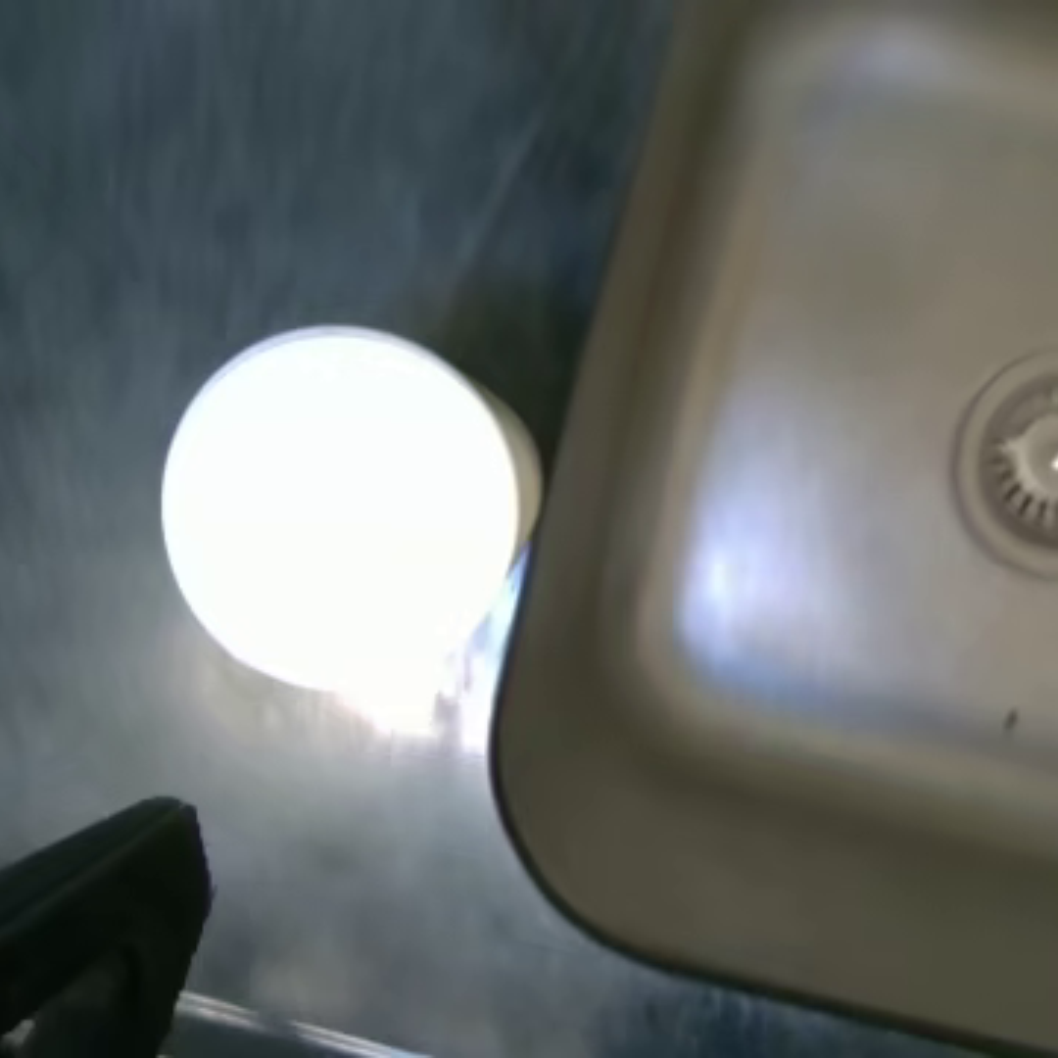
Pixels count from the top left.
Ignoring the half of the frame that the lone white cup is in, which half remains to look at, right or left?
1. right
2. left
1
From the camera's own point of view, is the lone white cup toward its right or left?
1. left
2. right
1
